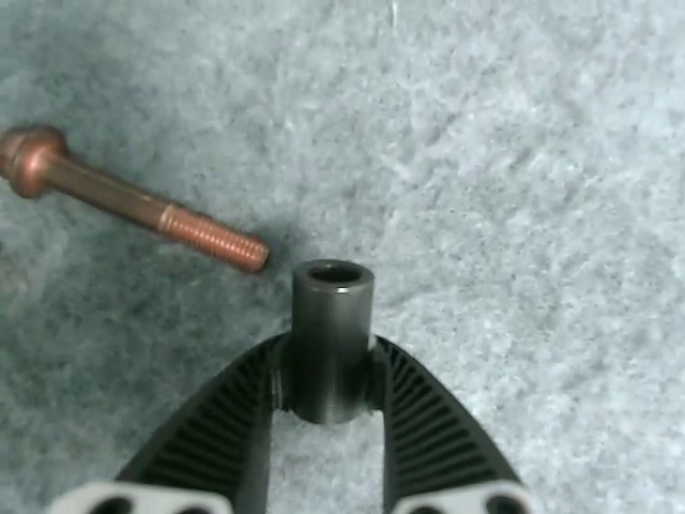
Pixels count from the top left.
Quick one: depth of the spot at pixel <474, 321>? Answer in a sentence. I'd say 14.3 cm.
What distance is the spot at pixel <636, 126> from the camera at? Answer in a sentence. It's about 16.4 cm away.
distance the spot at pixel <444, 24> and the spot at pixel <474, 321>
Answer in a sentence. I get 9.9 cm.
How much distance separates the camera from the spot at pixel <623, 310>? Answer in a sentence. That's 14.9 cm.
The spot at pixel <300, 75> is how far from the spot at pixel <549, 27>? Tell me briefly. Roughly 8.9 cm.
So how far is the spot at pixel <306, 77> from the spot at pixel <636, 126>? Tell me briefly. About 11.2 cm, straight-line.
Find the depth of the spot at pixel <549, 27>. Answer in a sentence. I'd estimate 16.7 cm.
